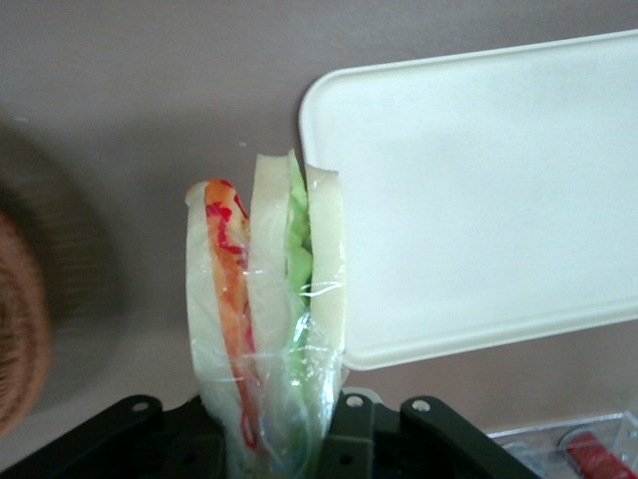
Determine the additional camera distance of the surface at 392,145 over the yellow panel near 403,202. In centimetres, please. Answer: I don't see any yellow panel in this image.
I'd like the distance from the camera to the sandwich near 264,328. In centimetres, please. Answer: 10.6 cm
